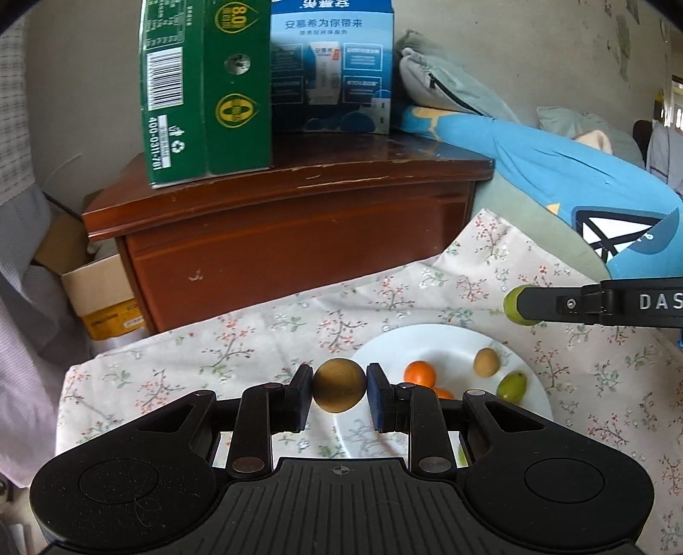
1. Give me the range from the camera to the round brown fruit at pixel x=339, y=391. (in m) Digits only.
0.141
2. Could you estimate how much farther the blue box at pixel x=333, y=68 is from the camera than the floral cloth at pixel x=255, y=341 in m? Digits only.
0.108
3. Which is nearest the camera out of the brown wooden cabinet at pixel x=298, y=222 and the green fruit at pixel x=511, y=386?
green fruit
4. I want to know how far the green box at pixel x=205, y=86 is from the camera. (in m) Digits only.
0.205
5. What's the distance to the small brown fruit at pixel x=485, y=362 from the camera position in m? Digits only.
0.286
